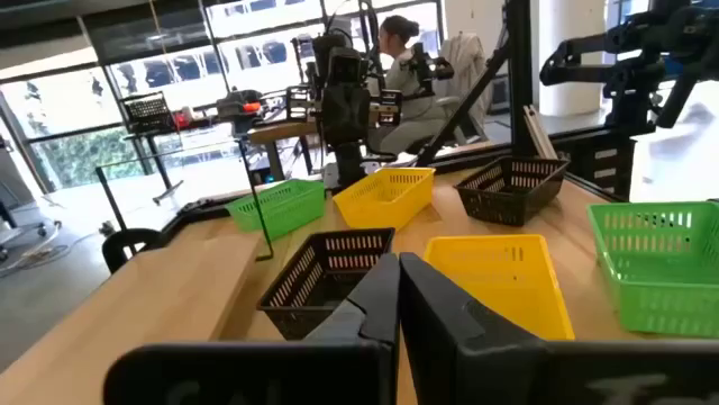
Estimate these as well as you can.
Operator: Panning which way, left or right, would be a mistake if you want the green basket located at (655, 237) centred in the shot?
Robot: left
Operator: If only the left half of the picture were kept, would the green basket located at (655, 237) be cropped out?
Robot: yes
